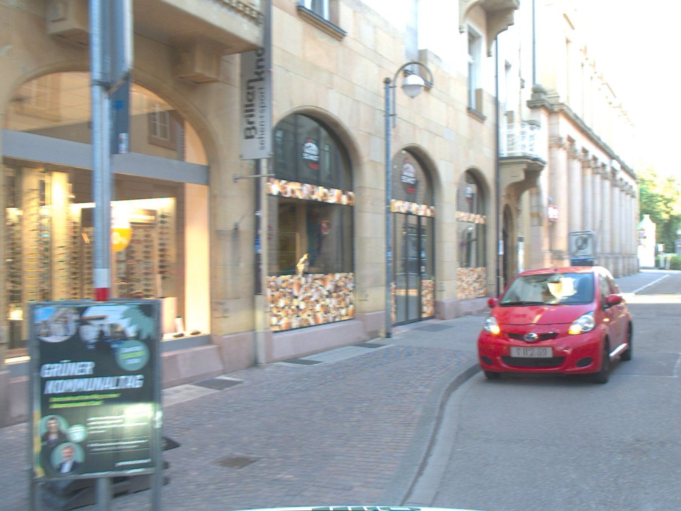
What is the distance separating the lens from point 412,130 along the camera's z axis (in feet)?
47.1

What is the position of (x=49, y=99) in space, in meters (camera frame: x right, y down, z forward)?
(-3.74, -1.91, 8.75)

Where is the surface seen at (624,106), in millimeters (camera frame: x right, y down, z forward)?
(19207, -9590, 46699)

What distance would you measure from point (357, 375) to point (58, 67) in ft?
16.0

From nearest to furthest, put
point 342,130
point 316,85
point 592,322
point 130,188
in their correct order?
point 592,322, point 130,188, point 316,85, point 342,130

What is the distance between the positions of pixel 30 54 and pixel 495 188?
15.3 metres

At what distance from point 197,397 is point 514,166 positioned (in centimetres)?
1479

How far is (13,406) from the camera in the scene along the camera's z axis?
20.0 feet

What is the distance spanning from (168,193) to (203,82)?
6.01ft

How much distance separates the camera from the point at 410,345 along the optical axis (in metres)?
11.9

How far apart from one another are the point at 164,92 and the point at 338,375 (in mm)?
3986

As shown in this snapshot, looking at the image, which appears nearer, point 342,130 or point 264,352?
point 264,352

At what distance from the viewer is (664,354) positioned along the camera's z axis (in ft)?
37.1

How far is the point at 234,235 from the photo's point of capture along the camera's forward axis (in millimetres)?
8992

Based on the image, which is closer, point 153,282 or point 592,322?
point 592,322

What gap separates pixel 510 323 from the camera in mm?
9023

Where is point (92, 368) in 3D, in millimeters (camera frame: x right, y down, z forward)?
(-1300, 566, 3584)

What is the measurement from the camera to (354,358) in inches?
411

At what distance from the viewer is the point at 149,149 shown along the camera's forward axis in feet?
32.1

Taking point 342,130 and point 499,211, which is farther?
point 499,211

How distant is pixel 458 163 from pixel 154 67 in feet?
34.2

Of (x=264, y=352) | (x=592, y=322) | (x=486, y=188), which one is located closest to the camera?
(x=592, y=322)

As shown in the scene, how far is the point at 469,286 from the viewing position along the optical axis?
60.0 feet
